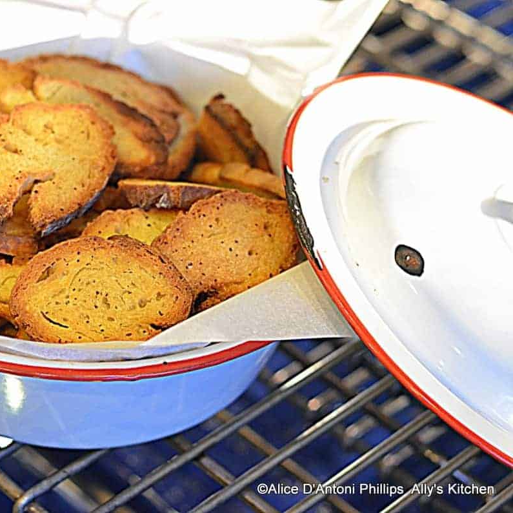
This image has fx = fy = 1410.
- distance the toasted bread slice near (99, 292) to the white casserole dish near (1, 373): 51mm
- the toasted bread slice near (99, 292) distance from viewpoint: 547mm
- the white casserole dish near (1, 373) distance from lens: 528mm
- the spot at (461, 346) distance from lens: 502mm
